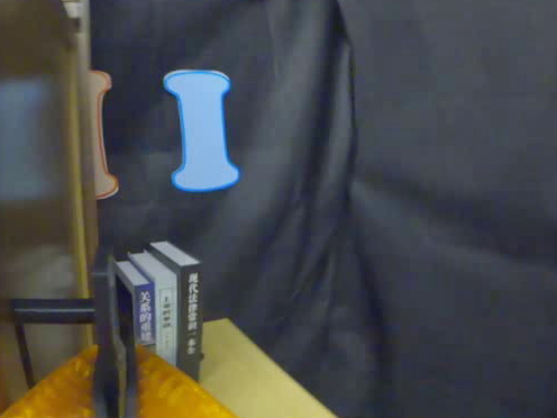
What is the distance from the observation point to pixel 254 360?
66.9 centimetres

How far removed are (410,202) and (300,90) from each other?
362mm

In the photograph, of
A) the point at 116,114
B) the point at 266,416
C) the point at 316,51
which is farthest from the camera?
the point at 316,51

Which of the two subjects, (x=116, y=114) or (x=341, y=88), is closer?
(x=116, y=114)

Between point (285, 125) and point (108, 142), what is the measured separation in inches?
15.05

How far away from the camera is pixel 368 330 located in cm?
85.3

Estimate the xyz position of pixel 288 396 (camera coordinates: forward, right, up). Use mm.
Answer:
(567, 53, -363)

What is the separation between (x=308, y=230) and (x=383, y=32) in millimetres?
568

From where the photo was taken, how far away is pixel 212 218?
77.1 centimetres

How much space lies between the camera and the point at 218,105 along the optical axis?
28.80 inches

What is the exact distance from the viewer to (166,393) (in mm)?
95

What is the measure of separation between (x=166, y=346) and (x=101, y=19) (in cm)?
71.5

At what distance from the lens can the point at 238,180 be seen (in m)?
0.773

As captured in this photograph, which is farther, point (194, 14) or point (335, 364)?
point (335, 364)

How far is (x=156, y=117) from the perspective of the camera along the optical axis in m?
0.688

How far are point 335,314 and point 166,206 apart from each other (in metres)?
0.546

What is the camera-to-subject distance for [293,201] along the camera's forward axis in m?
0.813

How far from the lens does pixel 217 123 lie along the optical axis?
735mm

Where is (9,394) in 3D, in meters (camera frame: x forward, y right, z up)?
(0.089, -0.089, -0.083)

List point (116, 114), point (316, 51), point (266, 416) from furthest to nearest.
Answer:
point (316, 51) → point (116, 114) → point (266, 416)

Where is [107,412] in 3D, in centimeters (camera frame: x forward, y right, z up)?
(7.9, -4.0, -6.7)

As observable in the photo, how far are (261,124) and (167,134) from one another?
20.6 cm

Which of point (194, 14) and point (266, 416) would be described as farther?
point (194, 14)
